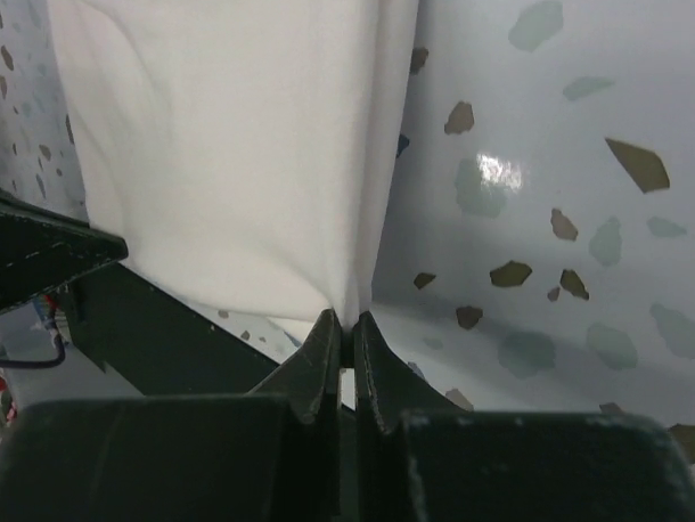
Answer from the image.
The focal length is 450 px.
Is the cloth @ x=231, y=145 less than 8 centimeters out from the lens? no
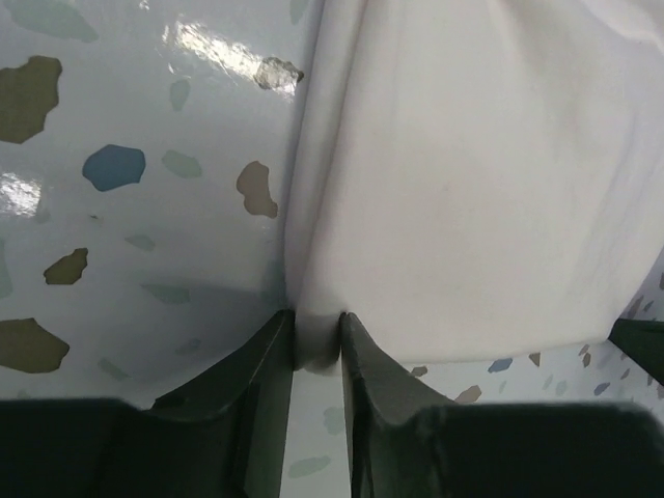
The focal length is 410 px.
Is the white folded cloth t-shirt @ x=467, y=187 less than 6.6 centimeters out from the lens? no
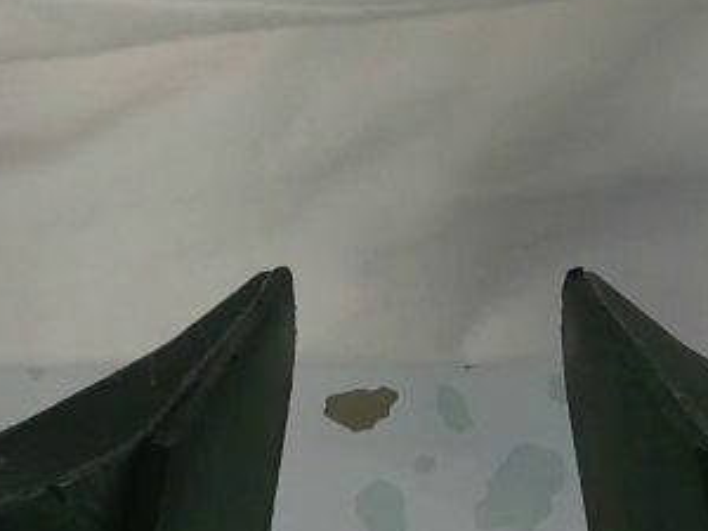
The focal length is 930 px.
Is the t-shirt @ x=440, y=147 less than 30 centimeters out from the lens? yes
